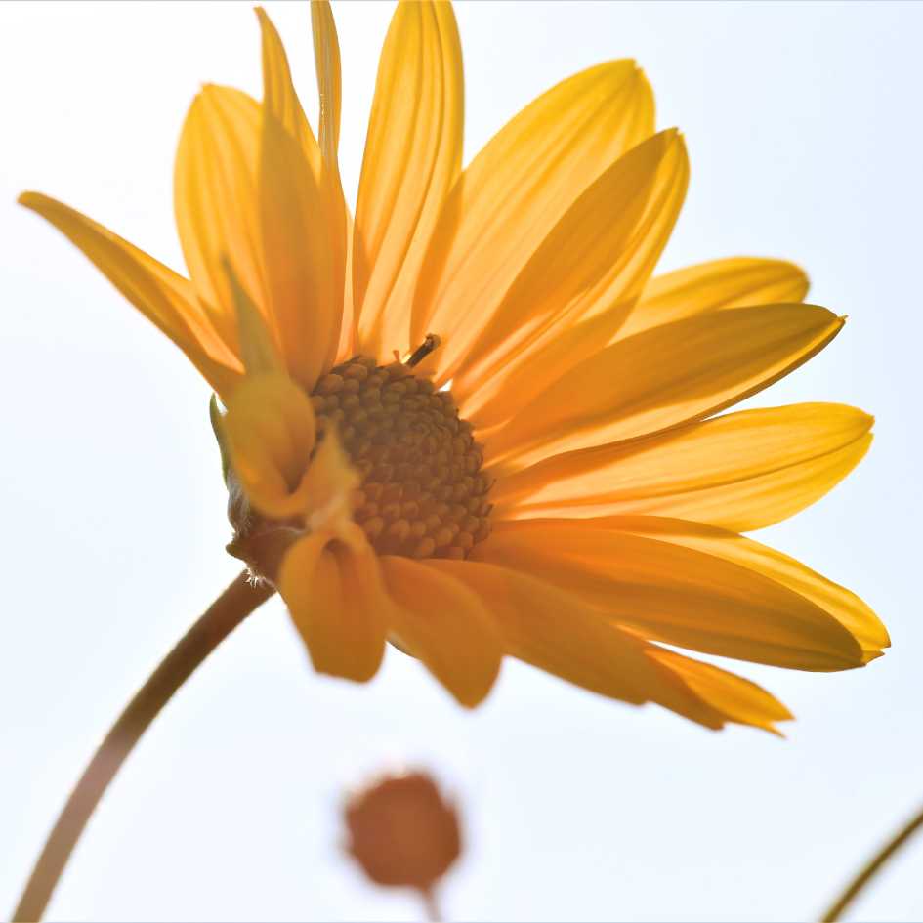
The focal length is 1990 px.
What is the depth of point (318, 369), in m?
0.141
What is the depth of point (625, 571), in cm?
13.7
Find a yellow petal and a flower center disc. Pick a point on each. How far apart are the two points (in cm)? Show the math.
Yellow petal: at (678, 593), depth ≈ 13.3 cm
Flower center disc: at (406, 459), depth ≈ 14.2 cm
Offset across the image ≈ 2.0 cm
Depth offset = 14.2 − 13.3 = 0.9 cm
Straight-line distance = √(offset across the image² + depth offset²) = √(2.0² + 0.9²) = 2.2 cm
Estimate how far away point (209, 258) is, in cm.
12.4
